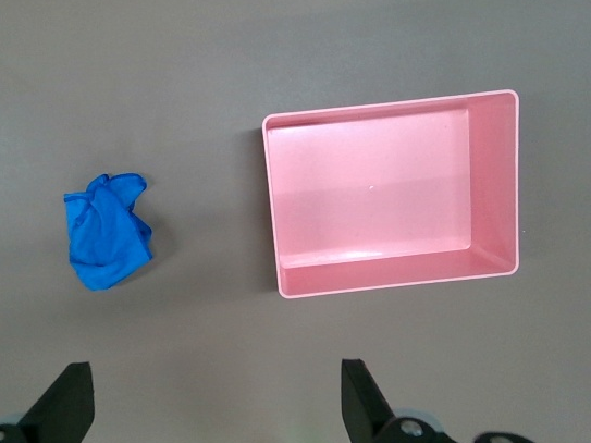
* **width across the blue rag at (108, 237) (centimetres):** 11.6
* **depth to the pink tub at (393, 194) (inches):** 24.9
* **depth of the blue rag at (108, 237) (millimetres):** 611
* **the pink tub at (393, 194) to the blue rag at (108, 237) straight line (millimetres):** 427
